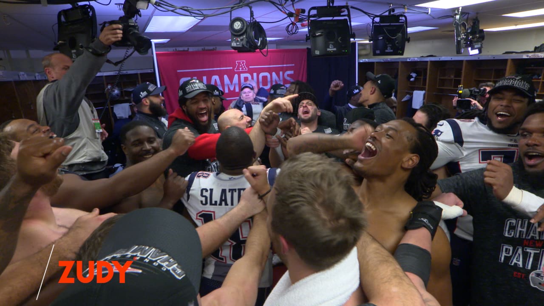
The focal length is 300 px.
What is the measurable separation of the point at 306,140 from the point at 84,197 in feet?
4.27

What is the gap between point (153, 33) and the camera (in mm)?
6703

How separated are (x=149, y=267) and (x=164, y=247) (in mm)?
63

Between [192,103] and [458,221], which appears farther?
[192,103]

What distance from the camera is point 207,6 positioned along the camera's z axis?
465 centimetres

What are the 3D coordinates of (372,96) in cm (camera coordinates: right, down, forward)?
(128, -72, 384)

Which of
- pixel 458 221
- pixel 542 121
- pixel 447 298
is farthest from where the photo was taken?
pixel 458 221

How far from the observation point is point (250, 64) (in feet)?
22.9

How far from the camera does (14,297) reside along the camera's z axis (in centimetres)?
90

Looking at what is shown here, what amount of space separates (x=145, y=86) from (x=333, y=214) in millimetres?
3693

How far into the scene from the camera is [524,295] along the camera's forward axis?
1.49 meters

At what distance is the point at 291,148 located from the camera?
2.05m

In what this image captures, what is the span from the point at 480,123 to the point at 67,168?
340cm

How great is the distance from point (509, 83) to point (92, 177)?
3478 millimetres

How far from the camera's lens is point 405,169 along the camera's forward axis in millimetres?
1544

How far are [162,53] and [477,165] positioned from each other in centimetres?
542

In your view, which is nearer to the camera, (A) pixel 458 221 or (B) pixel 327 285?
(B) pixel 327 285

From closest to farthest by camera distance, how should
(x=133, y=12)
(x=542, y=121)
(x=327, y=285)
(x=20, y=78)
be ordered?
(x=327, y=285) → (x=542, y=121) → (x=133, y=12) → (x=20, y=78)

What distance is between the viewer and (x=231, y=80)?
6812mm

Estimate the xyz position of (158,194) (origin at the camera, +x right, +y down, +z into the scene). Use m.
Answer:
(-0.72, 0.26, 1.92)

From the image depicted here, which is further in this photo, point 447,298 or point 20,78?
point 20,78

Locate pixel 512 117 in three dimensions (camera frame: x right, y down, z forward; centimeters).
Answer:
(175, -26, 220)

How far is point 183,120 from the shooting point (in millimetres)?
2484
